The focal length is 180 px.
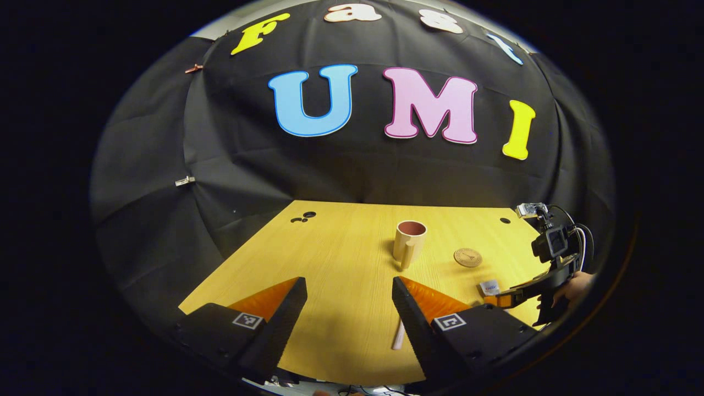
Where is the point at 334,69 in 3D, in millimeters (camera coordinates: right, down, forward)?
(-57, -512, 436)

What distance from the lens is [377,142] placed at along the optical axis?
592mm

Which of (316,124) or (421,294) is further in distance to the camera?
(316,124)

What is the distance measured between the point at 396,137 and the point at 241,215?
757 millimetres

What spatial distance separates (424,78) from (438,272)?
2.229ft

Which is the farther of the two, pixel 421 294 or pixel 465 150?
pixel 465 150

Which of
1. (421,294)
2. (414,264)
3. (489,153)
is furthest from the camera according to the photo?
(489,153)

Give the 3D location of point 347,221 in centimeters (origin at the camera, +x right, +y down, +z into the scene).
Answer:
(-1.2, 7.9, 63.9)

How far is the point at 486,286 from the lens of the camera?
28.2 cm

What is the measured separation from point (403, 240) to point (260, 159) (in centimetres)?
64.5

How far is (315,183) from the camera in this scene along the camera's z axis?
2.360 ft

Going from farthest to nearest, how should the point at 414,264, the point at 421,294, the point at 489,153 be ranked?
the point at 489,153 → the point at 414,264 → the point at 421,294

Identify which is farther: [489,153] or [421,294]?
[489,153]

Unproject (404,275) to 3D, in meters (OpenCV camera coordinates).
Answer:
(0.129, 0.199, 0.377)

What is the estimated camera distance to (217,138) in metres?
0.56

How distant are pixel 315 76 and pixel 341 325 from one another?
78.9 centimetres

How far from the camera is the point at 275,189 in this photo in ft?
2.46

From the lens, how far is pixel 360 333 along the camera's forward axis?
0.23 metres

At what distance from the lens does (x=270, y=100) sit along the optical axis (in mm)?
510

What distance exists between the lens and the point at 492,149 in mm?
506

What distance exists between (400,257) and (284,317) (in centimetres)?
38.3

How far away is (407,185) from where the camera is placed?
0.67m

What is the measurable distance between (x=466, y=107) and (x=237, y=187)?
3.264 feet
